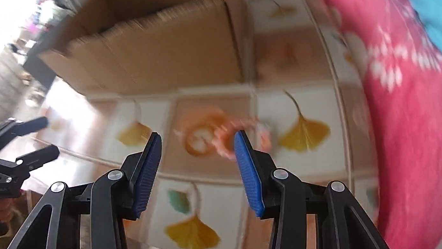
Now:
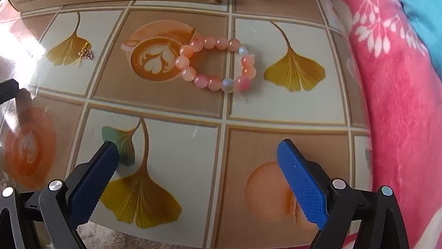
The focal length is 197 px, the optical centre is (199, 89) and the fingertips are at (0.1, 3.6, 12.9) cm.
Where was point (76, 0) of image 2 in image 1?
[130, 90]
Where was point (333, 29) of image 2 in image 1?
[342, 80]
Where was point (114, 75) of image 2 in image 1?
[172, 153]
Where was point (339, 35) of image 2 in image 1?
[347, 87]
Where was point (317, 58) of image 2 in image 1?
[322, 118]
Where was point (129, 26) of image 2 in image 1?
[177, 114]
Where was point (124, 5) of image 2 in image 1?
[169, 93]
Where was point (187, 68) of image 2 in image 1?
[222, 146]
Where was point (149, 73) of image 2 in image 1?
[196, 151]
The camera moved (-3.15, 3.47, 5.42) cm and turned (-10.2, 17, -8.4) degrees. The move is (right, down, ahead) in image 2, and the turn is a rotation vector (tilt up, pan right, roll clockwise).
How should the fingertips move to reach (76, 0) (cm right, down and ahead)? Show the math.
Same point in image 1: (130, 90)
Lens distortion: too large to triangulate
Estimated depth ≈ 16.8 cm
Right of the camera ≈ -13.5 cm
Down from the camera ≈ -9.7 cm
Offset = (right, down, depth) − fingertips = (-13.5, -9.7, 16.8) − (0.1, 3.6, 12.9) = (-13.6, -13.3, 3.9) cm
Is that point where the fingertips would close? no
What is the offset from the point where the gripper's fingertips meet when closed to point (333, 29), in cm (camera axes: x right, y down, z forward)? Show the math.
Same point in image 1: (342, 80)
Lens distortion: large, but it mostly cancels out here
Corrected for the turn = (342, 80) rotated by (10.2, -17, 8.4) degrees = (270, 63)
Parallax in x = 270 − 333 = -63 px
Pixels from centre = 270 − 199 = 71 px
Depth = (focal length × move right − pixels from centre × move ahead) ÷ parallax = (197 × (-3.15) − 71 × 5.42) ÷ (-63) = (-620.55 − 384.82) ÷ (-63) = -1005.37 ÷ (-63) = 16.0 cm
Right of the camera ≈ 13.8 cm
Down from the camera ≈ -6.2 cm
Offset = (right, down, depth) − fingertips = (13.8, -6.2, 16.0) − (0.1, 3.6, 12.9) = (13.7, -9.8, 3.1) cm
Is that point where the fingertips would close? no
